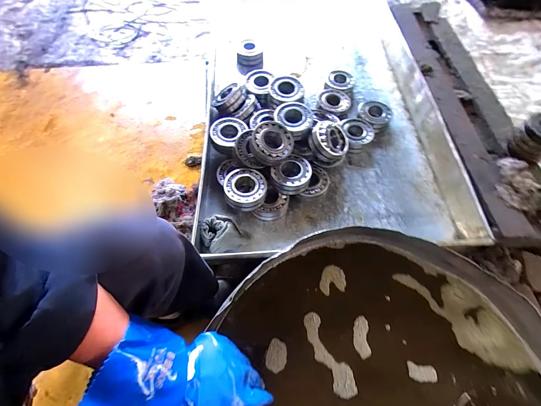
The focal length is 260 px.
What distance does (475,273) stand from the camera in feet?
1.44

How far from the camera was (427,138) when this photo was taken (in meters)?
0.77

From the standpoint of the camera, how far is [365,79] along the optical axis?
941 mm

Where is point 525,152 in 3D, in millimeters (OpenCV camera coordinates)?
(736, -146, 749)

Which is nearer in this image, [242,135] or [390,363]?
[390,363]

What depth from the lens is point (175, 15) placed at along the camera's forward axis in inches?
67.77

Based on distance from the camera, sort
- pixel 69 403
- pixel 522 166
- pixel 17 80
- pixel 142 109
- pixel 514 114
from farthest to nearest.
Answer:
pixel 142 109
pixel 17 80
pixel 514 114
pixel 522 166
pixel 69 403

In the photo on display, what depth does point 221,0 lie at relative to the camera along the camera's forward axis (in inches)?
59.33

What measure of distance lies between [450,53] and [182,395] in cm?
128.7

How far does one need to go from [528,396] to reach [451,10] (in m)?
1.50

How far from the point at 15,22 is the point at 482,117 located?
2.20m

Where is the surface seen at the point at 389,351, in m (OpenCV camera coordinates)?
(0.203, 0.252, 0.439)

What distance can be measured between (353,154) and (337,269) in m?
0.46

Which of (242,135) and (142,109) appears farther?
(142,109)

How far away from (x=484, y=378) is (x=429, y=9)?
4.197ft

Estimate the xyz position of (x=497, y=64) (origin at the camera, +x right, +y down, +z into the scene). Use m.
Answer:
(0.969, -0.592, 1.112)

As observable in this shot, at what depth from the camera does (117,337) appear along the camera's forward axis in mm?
280

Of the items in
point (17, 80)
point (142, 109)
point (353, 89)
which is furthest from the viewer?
point (142, 109)

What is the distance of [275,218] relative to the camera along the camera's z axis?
717 millimetres

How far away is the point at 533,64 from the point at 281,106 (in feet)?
3.89

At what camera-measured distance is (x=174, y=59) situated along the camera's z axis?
1.34m

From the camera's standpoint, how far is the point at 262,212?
69.3cm
